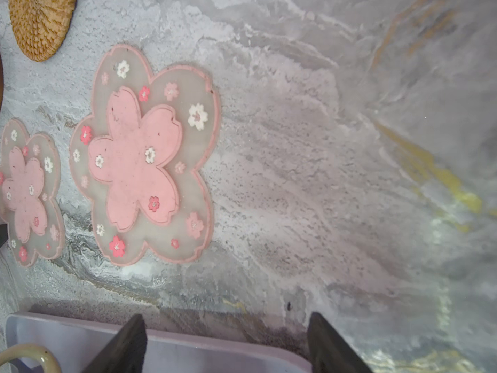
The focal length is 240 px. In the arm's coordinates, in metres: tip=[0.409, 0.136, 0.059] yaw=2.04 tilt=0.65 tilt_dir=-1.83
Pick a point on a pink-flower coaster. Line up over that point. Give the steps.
Pink-flower coaster: pixel (142, 145)
Spot straight below the gripper: (261, 283)
Gap right in the image ≈ -0.087 m
Gap up in the image ≈ 0.079 m
Image right, in the arm's axes = (cos(yaw), sin(yaw)) = (cos(2.04), sin(2.04)) = (-0.452, 0.892)
Image up, in the arm's axes = (-sin(yaw), cos(yaw)) = (-0.892, -0.452)
Move = gap right * image right + gap up * image up = -0.087 * (-0.452, 0.892) + 0.079 * (-0.892, -0.452) = (-0.031, -0.113) m
New position = tip + move = (0.409, 0.136) + (-0.031, -0.113) = (0.378, 0.023) m
Length of the move = sqrt((-0.031)^2 + (-0.113)^2) = 0.117 m
Lined up before moving (within 0.02 m)? 0.117 >= 0.02, so no
